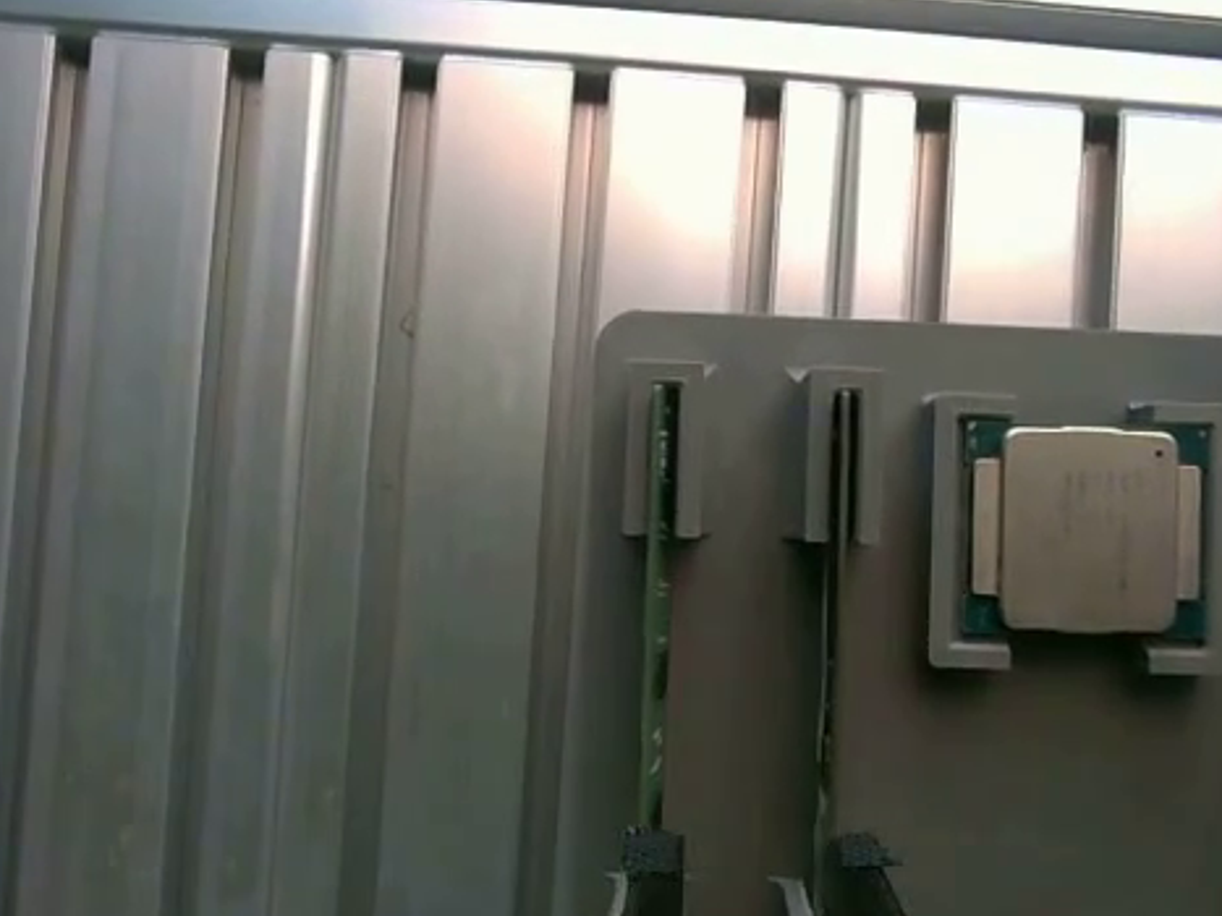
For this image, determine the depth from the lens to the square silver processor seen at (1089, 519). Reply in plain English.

About 21.6 cm.

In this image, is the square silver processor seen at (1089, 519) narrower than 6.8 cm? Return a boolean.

true

